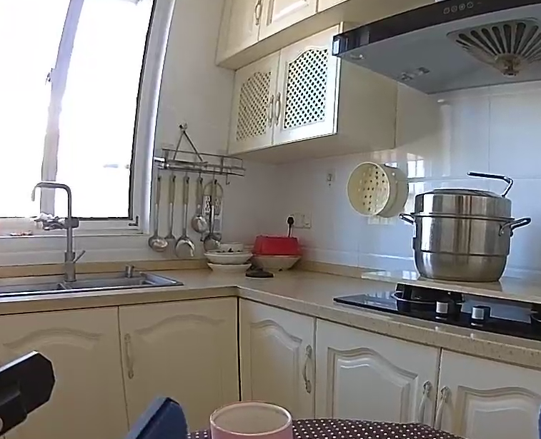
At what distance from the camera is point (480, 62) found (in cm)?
121.0

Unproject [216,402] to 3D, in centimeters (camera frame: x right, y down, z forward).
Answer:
(-21.1, 63.1, 145.4)

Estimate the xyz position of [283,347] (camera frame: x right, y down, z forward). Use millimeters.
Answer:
(33, 391, 1313)

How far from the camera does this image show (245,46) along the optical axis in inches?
73.78

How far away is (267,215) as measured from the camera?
7.430 ft

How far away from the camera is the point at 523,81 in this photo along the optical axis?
1.262 m

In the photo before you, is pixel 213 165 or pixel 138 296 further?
pixel 213 165

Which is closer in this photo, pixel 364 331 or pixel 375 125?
pixel 364 331

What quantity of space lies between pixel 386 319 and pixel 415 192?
2.558 feet

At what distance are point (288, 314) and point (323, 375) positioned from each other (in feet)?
0.711

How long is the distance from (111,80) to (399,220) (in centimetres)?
145.0

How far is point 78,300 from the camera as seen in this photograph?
47.07 inches

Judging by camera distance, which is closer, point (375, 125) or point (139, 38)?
point (375, 125)

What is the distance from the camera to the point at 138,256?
6.177 ft

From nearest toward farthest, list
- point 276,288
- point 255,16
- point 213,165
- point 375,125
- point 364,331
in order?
1. point 364,331
2. point 276,288
3. point 375,125
4. point 255,16
5. point 213,165

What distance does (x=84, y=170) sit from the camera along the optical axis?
1.846 m

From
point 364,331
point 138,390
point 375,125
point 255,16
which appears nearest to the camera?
point 364,331

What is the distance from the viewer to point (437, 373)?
86.2 cm

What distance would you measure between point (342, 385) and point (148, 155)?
1.350m

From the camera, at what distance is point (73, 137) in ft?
5.929

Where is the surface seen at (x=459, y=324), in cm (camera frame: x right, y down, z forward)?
(42.2, 23.5, 90.8)

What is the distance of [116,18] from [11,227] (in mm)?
1069

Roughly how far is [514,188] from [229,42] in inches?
56.55
